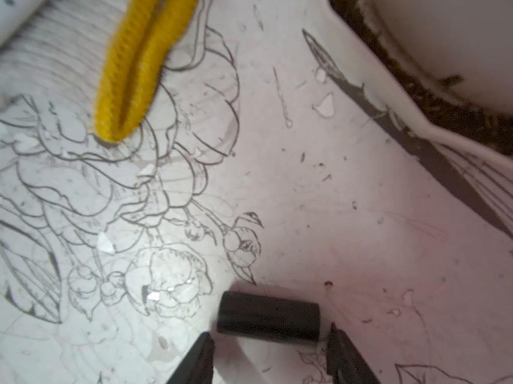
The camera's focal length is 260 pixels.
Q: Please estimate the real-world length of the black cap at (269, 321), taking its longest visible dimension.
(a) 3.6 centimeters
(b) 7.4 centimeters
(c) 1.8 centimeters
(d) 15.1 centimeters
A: (a)
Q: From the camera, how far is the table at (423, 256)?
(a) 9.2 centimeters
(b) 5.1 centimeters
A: (a)
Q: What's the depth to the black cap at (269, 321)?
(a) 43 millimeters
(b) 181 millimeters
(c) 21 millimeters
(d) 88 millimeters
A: (d)
